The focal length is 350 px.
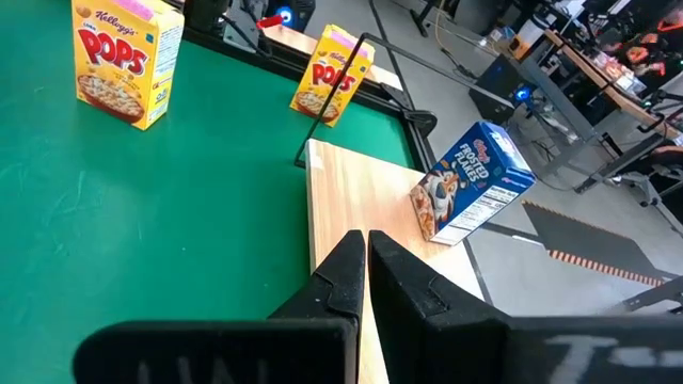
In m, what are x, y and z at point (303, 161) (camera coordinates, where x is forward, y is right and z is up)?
(0.447, -0.047, 0.040)

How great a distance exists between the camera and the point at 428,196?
1.300 feet

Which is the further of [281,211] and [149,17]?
[281,211]

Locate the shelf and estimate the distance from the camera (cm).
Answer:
[358,208], 37.3 cm

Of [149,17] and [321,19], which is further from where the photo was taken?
[321,19]

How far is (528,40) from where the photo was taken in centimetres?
406.2

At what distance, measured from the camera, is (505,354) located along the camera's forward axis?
3.6cm

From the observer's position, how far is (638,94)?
2822 millimetres

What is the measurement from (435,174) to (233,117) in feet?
0.857

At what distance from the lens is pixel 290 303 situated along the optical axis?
64 mm

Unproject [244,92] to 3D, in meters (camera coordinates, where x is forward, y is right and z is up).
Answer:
(0.490, -0.135, 0.142)

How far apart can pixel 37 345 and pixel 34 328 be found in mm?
12

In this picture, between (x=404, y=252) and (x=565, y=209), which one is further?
(x=565, y=209)

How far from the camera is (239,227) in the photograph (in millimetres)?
342

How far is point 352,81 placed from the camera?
0.477m

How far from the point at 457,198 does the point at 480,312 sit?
313 millimetres

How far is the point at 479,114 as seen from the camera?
11.053ft

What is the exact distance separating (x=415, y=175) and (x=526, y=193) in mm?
2521
